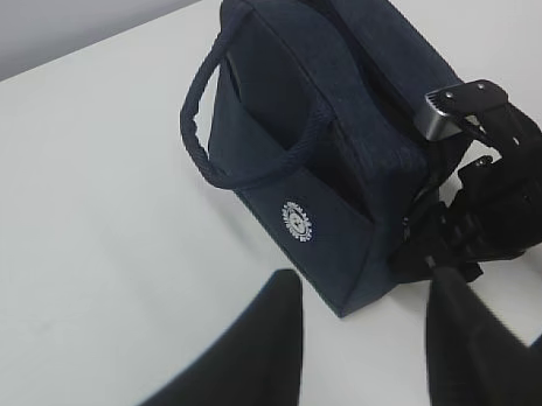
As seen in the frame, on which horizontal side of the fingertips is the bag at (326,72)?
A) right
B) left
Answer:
B
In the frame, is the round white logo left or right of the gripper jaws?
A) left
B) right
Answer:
A
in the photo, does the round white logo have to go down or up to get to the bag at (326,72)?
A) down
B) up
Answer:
B
